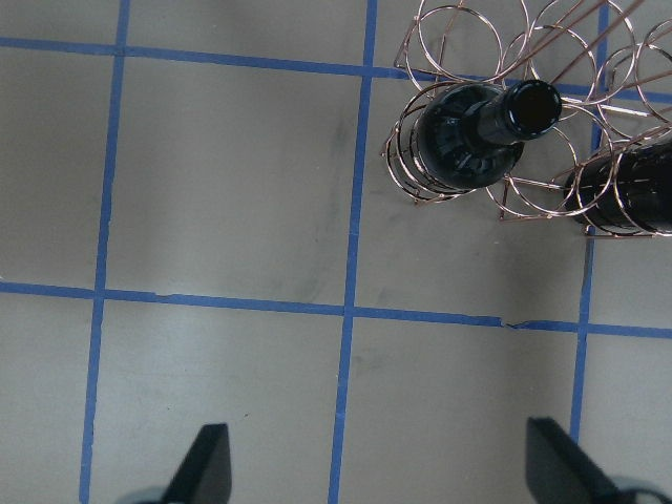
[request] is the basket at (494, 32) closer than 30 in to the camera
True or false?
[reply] True.
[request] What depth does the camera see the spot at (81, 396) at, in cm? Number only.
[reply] 47.2
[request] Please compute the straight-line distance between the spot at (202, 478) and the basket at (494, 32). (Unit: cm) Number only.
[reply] 46.3
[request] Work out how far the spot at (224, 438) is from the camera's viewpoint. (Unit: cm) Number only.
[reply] 13.7
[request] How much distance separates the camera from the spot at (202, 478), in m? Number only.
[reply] 0.115
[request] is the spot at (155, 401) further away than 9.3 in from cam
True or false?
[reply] True.
